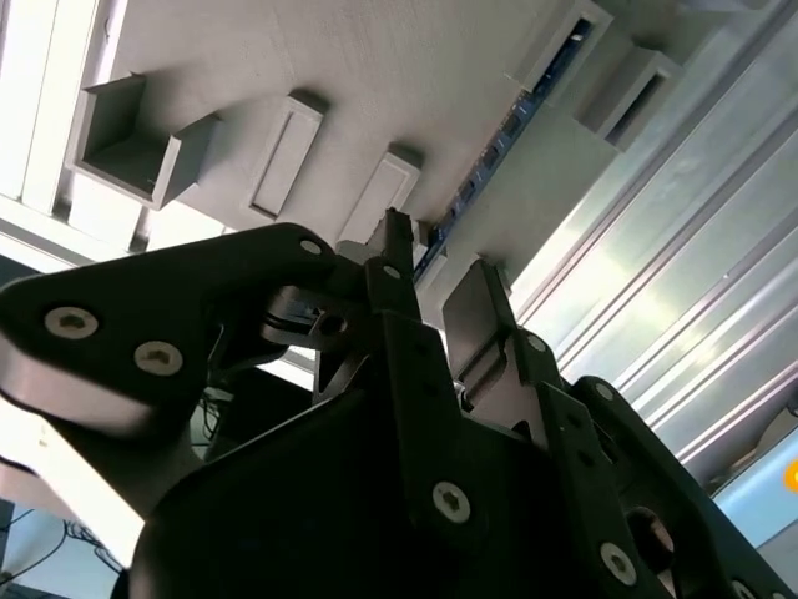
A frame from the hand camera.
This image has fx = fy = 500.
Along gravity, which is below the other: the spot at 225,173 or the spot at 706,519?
the spot at 225,173
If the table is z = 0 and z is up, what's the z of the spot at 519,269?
0.0 centimeters
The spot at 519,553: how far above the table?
18.2 centimeters
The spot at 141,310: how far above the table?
15.9 centimeters
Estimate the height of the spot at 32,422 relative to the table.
17.5 centimeters
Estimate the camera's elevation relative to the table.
22.3 centimeters
